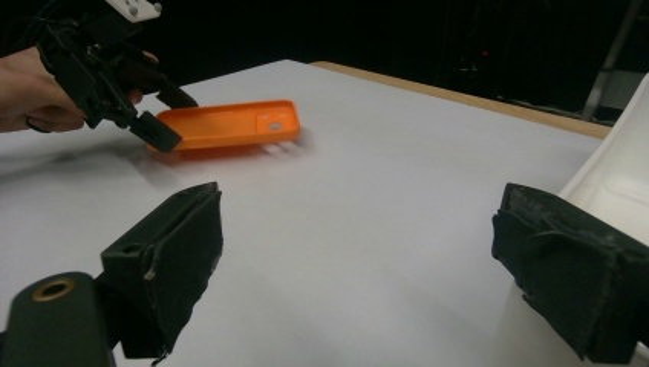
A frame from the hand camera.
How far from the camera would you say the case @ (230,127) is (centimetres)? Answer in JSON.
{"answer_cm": 37.0}
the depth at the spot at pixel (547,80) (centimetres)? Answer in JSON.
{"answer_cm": 150.8}
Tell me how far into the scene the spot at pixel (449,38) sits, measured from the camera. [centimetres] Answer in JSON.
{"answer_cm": 145.3}
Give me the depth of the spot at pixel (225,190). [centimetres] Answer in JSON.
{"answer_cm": 30.2}
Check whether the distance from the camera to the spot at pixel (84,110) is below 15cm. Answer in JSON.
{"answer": false}
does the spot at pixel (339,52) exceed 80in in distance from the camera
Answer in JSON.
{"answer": false}
